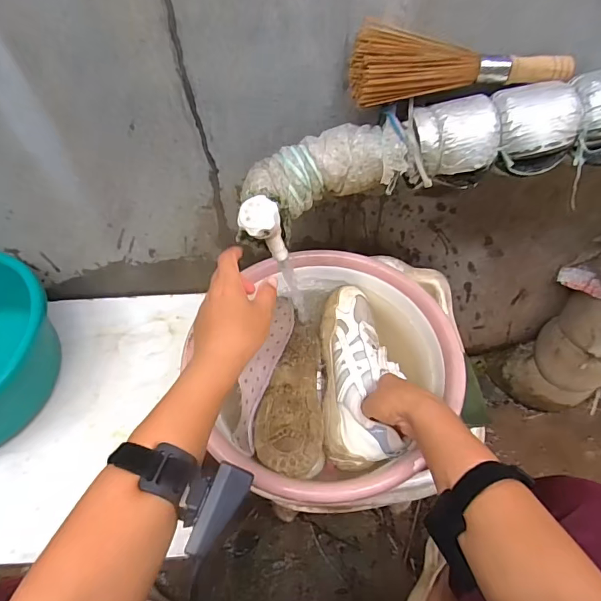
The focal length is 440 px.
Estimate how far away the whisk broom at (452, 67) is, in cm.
47.8
